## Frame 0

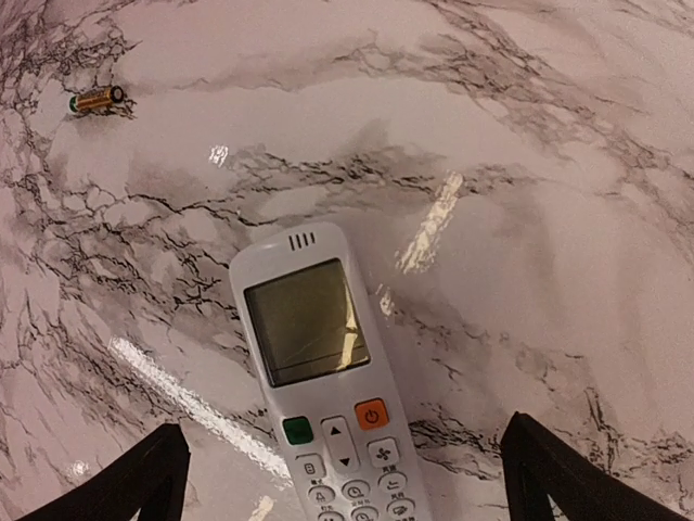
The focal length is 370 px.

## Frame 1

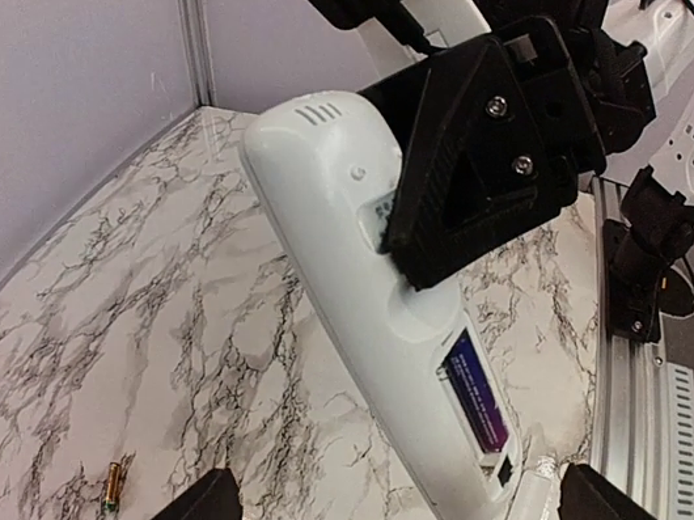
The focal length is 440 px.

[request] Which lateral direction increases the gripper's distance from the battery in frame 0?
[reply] Right
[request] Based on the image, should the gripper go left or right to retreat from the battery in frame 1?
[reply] Left
